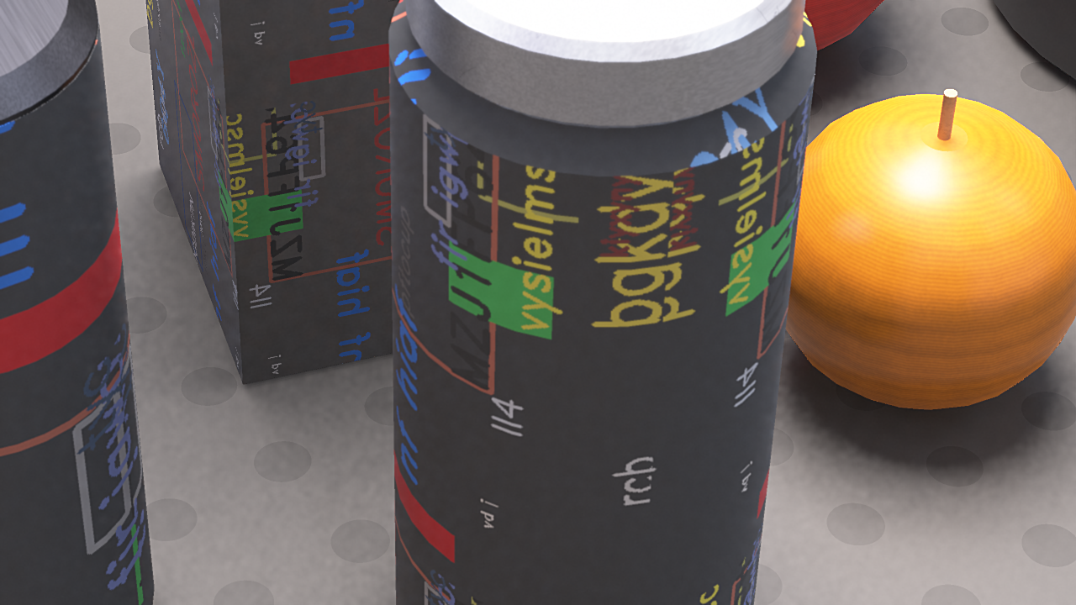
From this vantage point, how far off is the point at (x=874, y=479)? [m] 0.532 m
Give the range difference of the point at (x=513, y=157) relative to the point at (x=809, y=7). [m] -0.198 m
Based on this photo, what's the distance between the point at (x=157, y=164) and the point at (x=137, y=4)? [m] 0.058 m
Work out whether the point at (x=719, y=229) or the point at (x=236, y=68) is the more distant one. the point at (x=236, y=68)
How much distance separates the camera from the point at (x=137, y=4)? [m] 0.639 m
